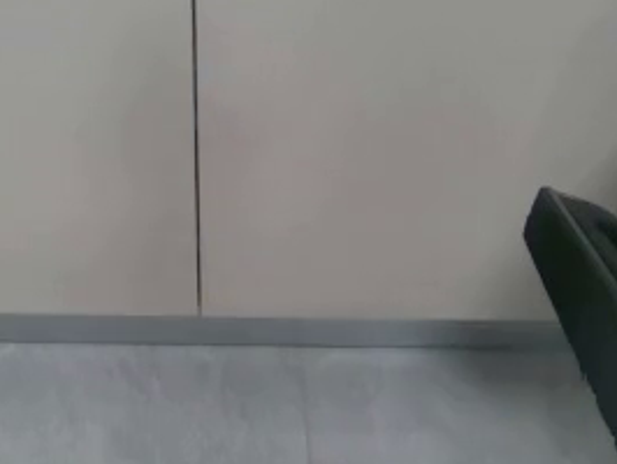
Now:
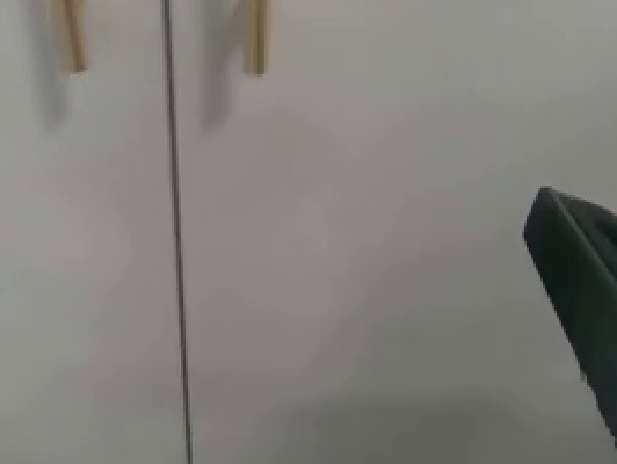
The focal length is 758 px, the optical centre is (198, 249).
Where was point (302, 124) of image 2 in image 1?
out of view
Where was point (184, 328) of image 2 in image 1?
[198, 123]
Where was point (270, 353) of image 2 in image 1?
[259, 148]
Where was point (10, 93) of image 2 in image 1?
out of view
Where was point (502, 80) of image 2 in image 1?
out of view
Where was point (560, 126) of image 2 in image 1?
out of view
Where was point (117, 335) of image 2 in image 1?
[150, 128]
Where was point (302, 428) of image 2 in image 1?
[284, 223]
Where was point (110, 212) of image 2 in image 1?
[150, 19]
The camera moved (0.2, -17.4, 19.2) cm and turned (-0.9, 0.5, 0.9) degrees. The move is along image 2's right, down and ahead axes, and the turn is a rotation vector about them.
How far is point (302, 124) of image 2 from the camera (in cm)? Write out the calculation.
Same point in image 1: out of view, so can't triangulate
Estimated depth ~ 37.3 cm
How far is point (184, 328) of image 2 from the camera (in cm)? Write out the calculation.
Same point in image 1: (198, 123)
Lens distortion: small
Without the rotation = (198, 123) rotated by (0.9, -0.5, -0.9) degrees = (189, 111)
Shift in y = 111 - 328 = -217 px
Pixels from centre = 111 - 249 = -138 px
Depth = (focal length * move down - pixels from centre * move ahead) / shift = (758 * (-17.4) - (-138) * 19.2) / (-217) = (-13189.2 - (-2649.6)) / (-217) = -10539.6 / (-217) = 48.6 cm
